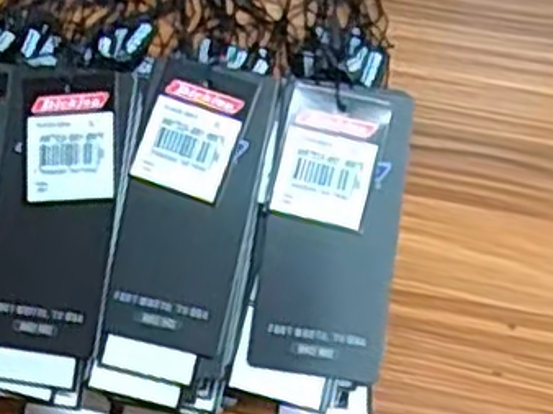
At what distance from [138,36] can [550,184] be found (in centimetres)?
20.2

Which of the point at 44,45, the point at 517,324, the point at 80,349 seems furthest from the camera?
the point at 44,45

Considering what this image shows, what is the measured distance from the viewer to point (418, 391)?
1.280 feet

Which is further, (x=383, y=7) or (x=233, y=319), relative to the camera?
(x=383, y=7)

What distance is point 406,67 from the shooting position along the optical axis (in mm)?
471

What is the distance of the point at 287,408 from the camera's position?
1.255 feet

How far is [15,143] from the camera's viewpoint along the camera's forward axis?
1.222ft

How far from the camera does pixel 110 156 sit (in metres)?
0.367

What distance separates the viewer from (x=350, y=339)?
1.196 ft

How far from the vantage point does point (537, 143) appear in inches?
17.84

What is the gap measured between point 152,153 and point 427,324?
0.133 meters

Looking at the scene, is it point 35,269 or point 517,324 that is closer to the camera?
point 35,269

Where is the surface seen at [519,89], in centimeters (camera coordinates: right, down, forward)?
(11.2, -5.4, 46.8)

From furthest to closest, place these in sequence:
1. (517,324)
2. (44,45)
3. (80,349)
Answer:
(44,45) > (517,324) > (80,349)

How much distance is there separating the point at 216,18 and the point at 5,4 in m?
0.107

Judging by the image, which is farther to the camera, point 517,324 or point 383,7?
point 383,7

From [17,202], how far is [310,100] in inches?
4.67

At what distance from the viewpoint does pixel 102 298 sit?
1.180 ft

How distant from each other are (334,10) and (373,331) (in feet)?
0.624

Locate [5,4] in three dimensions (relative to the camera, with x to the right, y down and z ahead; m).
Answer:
(-0.137, -0.103, 0.488)

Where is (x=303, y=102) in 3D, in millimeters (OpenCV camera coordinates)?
(10, -40, 375)

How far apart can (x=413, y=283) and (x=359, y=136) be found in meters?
0.077

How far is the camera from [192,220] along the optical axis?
0.369 m
